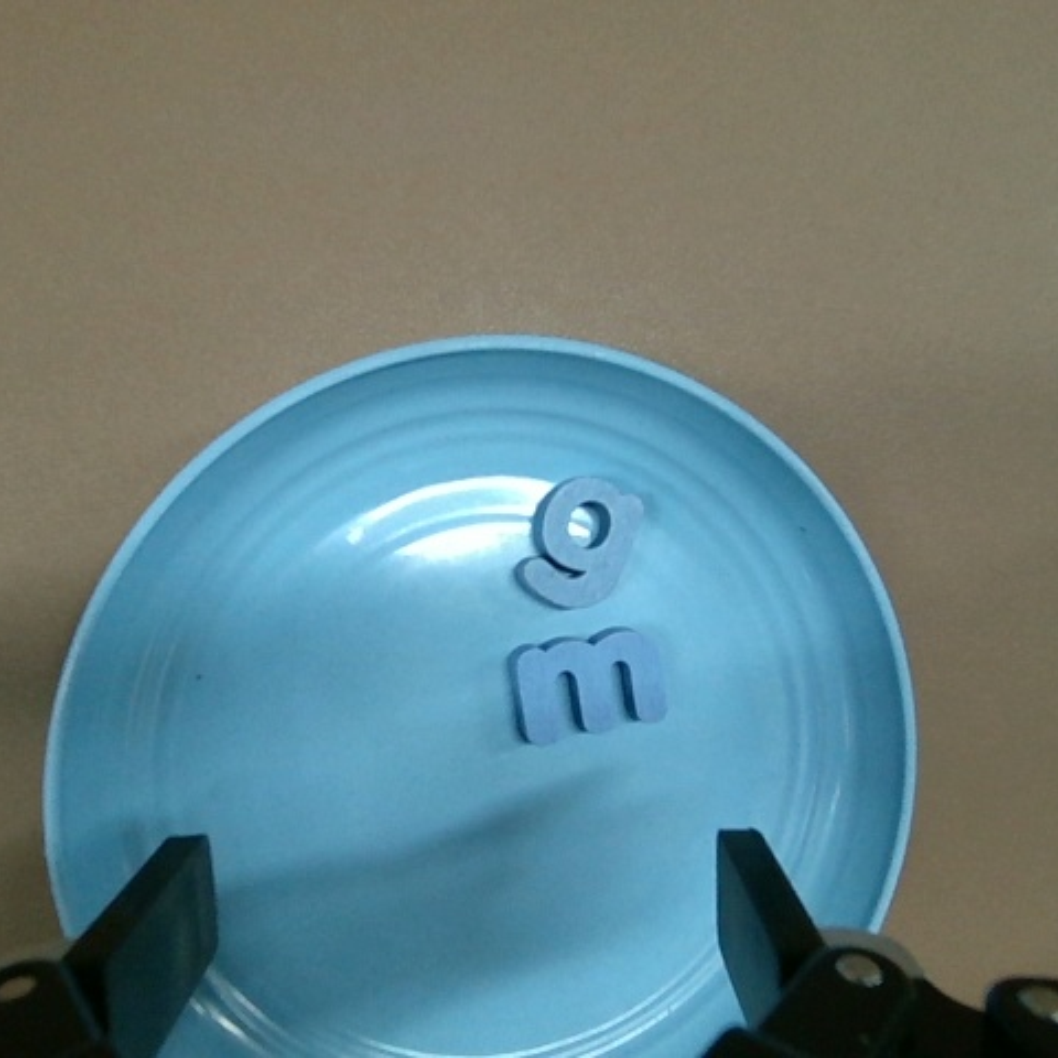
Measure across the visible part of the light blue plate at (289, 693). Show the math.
True span ≈ 19.0 cm
Edges: (58, 697), (909, 697)
Span in the image = 909 − 58 = 851 px
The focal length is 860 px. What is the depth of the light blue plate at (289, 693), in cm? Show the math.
Distance = focal length × true span ÷ span in the image = 860 × 19.0 ÷ 851 = 19.2 cm
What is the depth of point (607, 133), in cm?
21.6
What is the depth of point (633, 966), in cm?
21.3
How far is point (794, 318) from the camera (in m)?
0.23
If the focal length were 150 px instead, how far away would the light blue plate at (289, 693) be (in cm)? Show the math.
Distance = focal length × true span ÷ span in the image = 150 × 19.0 ÷ 851 = 3.3 cm
